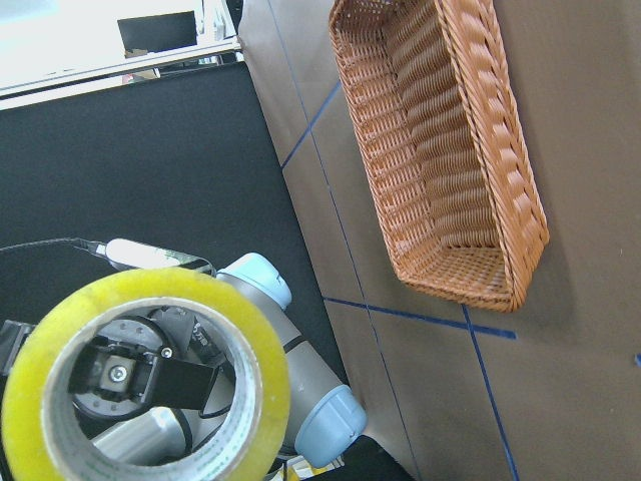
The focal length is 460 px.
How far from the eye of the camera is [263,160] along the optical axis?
4.605 ft

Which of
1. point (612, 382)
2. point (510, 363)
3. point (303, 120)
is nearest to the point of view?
point (612, 382)

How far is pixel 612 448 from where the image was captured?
41.6 cm

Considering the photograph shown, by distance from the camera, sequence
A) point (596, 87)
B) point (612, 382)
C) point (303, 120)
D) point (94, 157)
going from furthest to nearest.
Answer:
point (94, 157) → point (303, 120) → point (612, 382) → point (596, 87)

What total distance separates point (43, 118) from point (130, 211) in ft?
1.11

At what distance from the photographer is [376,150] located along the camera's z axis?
1.901ft

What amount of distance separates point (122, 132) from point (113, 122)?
0.119 ft

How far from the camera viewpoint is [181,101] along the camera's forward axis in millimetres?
1355

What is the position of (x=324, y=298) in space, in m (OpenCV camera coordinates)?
(0.007, 0.177, 1.382)

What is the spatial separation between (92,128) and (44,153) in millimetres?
143

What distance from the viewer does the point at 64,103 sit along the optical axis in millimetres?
1281

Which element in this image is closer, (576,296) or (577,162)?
(577,162)

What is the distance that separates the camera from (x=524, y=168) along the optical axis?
40.1cm

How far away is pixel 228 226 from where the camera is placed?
138.0 centimetres

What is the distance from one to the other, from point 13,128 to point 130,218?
0.39 metres

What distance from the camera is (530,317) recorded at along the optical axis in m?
0.47

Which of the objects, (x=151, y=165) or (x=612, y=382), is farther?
(x=151, y=165)

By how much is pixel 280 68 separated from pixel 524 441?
34.54 inches

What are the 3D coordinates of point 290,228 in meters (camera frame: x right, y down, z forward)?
(-0.094, -0.031, 1.418)

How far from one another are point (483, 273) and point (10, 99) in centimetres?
132.7

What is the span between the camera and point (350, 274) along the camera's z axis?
1036 millimetres

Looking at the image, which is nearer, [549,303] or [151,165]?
[549,303]

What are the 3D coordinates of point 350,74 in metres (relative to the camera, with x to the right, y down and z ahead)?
(0.035, -0.202, 0.570)
